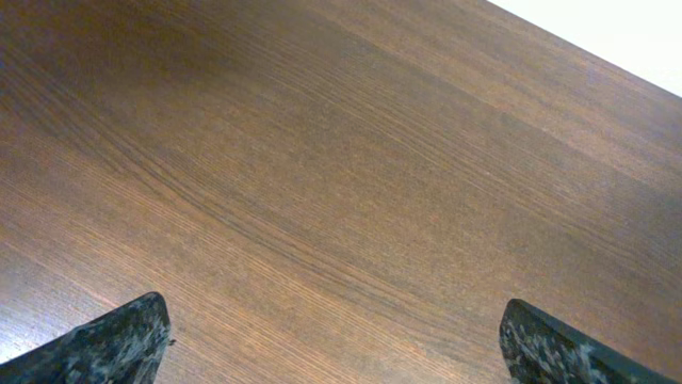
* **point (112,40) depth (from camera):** 0.379 m
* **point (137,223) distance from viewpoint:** 0.324 m
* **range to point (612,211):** 0.386 m
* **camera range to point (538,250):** 0.362 m
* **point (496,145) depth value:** 0.394 m
